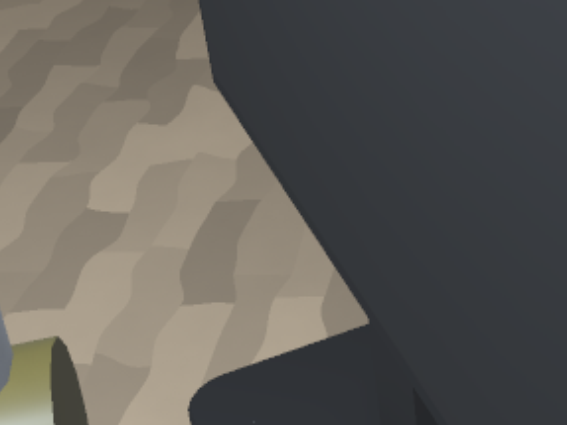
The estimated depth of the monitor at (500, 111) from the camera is 33.8 centimeters.
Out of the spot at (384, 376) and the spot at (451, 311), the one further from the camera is the spot at (384, 376).
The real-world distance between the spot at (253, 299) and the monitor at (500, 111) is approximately 44.3 centimeters.
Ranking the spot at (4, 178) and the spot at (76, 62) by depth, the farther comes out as the spot at (76, 62).
